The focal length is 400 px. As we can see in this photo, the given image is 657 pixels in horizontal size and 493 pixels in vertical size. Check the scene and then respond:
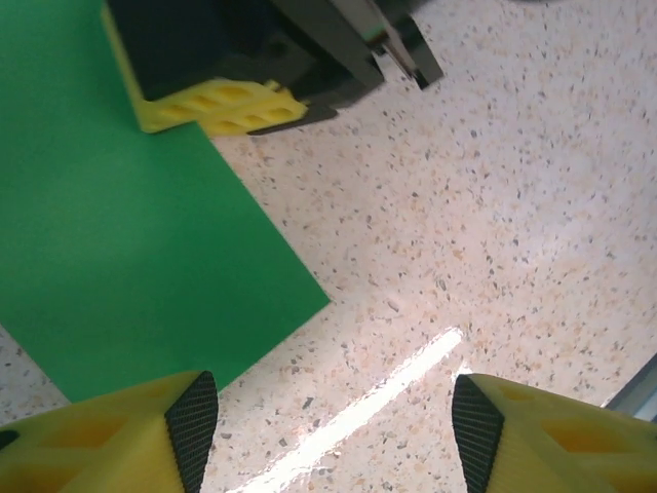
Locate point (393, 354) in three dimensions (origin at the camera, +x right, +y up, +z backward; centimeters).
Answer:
(2.9, -4.8, -17.7)

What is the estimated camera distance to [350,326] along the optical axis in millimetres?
173

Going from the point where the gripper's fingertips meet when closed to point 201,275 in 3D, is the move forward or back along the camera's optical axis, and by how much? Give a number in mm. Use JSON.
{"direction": "forward", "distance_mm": 54}

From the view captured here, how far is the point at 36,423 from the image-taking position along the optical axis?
0.066 metres

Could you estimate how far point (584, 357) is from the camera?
0.665 ft

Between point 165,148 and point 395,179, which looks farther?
point 395,179

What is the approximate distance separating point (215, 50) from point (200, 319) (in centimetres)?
9.0

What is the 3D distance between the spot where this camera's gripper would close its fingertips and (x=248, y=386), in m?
0.078

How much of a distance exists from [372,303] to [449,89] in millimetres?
113

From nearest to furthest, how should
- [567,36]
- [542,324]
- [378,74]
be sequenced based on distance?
[378,74]
[542,324]
[567,36]

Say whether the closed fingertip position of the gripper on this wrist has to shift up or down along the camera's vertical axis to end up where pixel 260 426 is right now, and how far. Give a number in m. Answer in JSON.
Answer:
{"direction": "down", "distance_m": 0.038}

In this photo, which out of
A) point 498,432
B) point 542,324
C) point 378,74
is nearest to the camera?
point 498,432

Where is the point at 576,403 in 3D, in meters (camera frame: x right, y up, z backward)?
(0.045, -0.029, -0.072)

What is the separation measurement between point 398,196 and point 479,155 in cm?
5.0

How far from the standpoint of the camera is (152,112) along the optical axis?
125 millimetres

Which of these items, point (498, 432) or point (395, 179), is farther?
point (395, 179)

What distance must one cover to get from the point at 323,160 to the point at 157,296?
8.8 cm

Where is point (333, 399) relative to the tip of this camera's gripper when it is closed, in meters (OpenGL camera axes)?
(0.001, -0.030, -0.075)

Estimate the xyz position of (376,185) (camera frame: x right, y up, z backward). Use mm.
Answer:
(22, 28, -182)

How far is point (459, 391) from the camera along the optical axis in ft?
0.291

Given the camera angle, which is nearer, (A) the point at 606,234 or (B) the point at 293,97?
(B) the point at 293,97

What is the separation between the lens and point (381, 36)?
10.9cm

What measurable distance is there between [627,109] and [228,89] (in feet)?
0.766

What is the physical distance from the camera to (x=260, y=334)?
0.462 ft

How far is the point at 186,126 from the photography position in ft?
0.489

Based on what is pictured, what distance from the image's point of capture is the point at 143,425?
65 mm

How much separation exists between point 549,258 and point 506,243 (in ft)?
0.088
